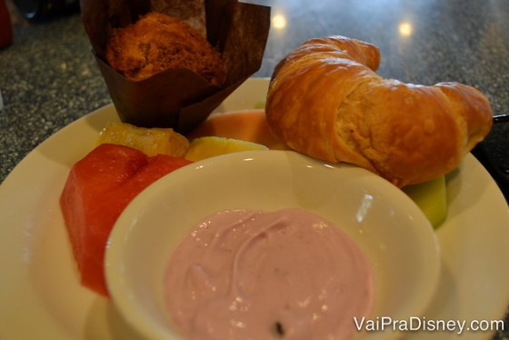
What's the depth to the muffin (mm)? Tell me briefly.
Estimated at 431 millimetres.
Checking: how far is the point at (393, 271) from my camera right now (mm)? Tell me briefly.
Estimated at 339 millimetres.
Estimate depth: the croissant. Answer in mm. Tell me briefly.
It's 359 millimetres away.
how far away is the watermelon slice @ (105, 200) from the camera in this shot
Answer in mm. Tell me briefly.
Its depth is about 371 millimetres.
Give the depth of the yellow fruit piece @ (145, 139) relative to the camera. Answer in mm. Tell me briefly.
It's about 420 millimetres away.
Please compare the point at (214, 74) and the point at (188, 195) and say which is nearer to the camera. Tell me briefly.
The point at (188, 195) sits closer.
Estimate depth: the point at (116, 38). Answer in mm. Tell me briefly.
Looks like 441 millimetres.
